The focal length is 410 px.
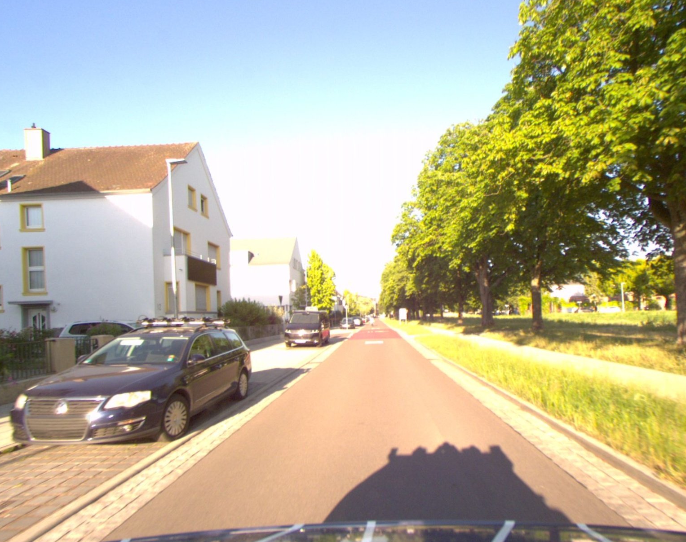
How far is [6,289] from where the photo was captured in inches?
778

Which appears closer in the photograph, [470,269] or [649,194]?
[649,194]

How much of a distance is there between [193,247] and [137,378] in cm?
1901

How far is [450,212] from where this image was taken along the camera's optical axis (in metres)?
21.1

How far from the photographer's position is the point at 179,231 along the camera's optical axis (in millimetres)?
22242

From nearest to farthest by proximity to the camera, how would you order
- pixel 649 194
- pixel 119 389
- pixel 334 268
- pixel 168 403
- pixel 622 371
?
pixel 119 389
pixel 168 403
pixel 622 371
pixel 649 194
pixel 334 268

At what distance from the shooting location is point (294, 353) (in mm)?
18825

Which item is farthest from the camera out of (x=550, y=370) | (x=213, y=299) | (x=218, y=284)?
(x=218, y=284)

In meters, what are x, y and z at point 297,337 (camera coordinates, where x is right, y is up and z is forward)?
(-2.28, -3.46, 20.78)

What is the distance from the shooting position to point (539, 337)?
15.0 meters

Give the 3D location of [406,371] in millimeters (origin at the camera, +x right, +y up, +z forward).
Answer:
(1572, -2497, 9845)

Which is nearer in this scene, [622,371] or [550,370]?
[550,370]

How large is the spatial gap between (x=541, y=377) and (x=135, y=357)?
6726 millimetres

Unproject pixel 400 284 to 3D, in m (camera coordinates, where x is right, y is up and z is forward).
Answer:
(8.61, -2.15, 60.87)

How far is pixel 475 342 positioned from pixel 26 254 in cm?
2024

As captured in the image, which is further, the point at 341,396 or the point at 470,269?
the point at 470,269

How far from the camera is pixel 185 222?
22.9 meters

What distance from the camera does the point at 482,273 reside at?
3012 centimetres

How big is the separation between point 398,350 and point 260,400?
745cm

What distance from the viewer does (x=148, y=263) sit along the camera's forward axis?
19325mm

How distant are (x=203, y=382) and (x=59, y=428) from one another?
2007 mm

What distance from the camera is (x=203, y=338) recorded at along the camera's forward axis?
7.14 meters

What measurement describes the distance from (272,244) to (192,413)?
46.7 meters
